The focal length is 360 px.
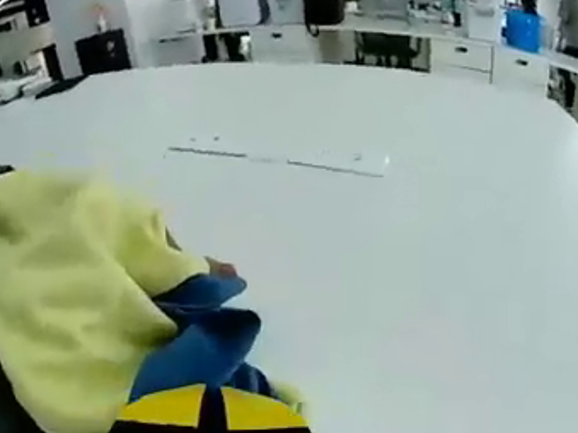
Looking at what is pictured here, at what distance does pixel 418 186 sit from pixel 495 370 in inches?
9.02

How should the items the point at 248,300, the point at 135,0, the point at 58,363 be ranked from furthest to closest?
the point at 135,0
the point at 248,300
the point at 58,363

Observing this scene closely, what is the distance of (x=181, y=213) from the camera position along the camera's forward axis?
0.348m

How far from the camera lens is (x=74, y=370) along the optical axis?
0.105 m

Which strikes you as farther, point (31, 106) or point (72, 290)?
point (31, 106)

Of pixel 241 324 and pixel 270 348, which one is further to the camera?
pixel 270 348

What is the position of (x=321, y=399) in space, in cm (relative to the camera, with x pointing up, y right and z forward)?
(-10.5, 2.3, 19.1)

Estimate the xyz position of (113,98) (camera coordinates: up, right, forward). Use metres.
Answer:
(0.305, -0.430, 0.796)

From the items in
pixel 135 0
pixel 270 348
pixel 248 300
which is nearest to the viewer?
pixel 270 348

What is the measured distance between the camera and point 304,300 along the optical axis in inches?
10.02

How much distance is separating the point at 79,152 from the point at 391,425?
559 millimetres

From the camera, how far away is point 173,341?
0.126 m

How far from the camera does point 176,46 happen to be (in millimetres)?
2657

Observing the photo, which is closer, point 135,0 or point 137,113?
point 137,113

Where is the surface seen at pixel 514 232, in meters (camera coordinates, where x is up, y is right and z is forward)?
(-0.015, 0.227, 0.309)

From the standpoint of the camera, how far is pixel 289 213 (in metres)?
0.345

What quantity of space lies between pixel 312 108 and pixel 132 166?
32.1 cm

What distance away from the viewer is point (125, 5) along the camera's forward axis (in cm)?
233.2

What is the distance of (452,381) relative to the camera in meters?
0.193

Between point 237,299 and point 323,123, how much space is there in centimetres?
36.2

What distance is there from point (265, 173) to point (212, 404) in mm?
331

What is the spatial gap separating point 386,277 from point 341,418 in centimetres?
12.1

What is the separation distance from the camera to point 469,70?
1854 millimetres
